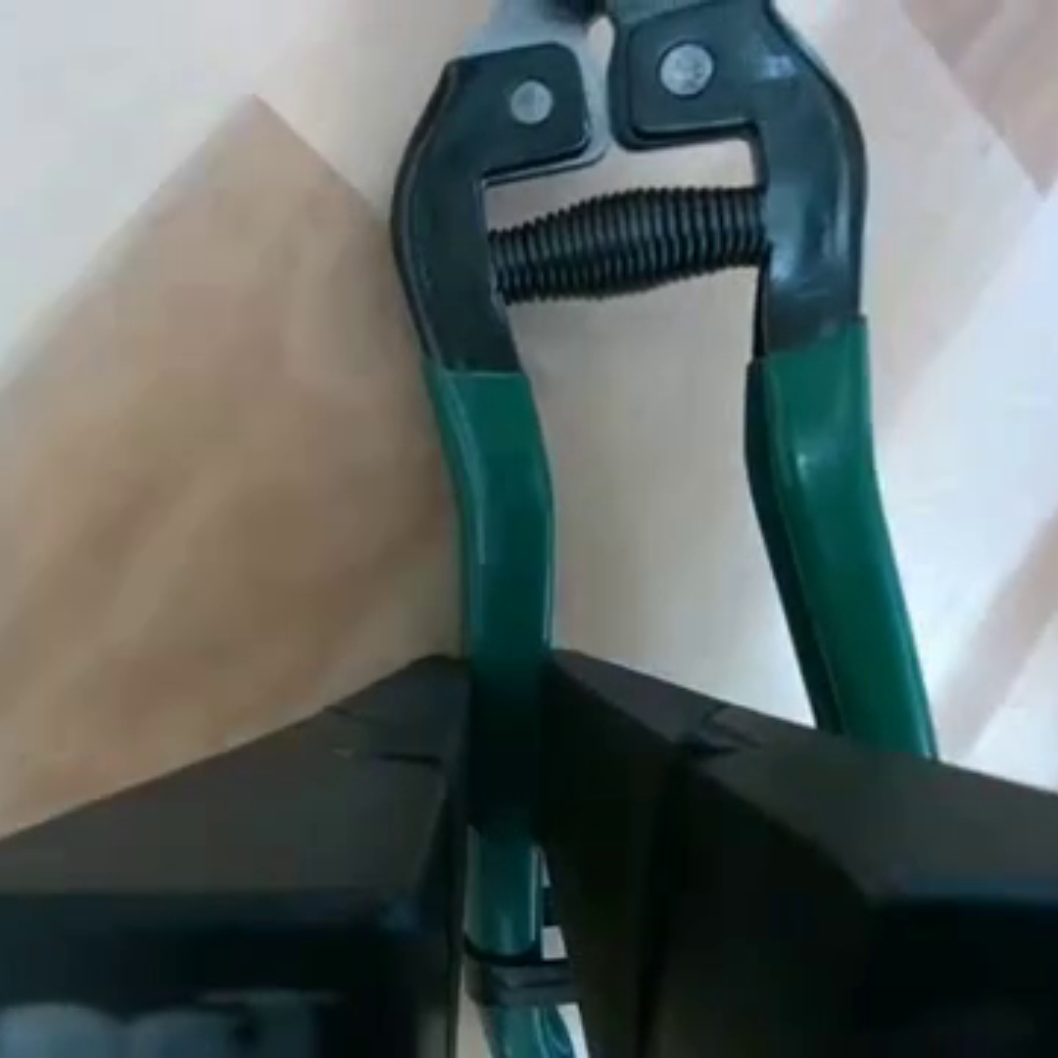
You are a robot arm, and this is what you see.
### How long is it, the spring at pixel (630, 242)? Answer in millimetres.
Roughly 27 millimetres.

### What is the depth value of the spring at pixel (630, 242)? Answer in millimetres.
Roughly 93 millimetres.

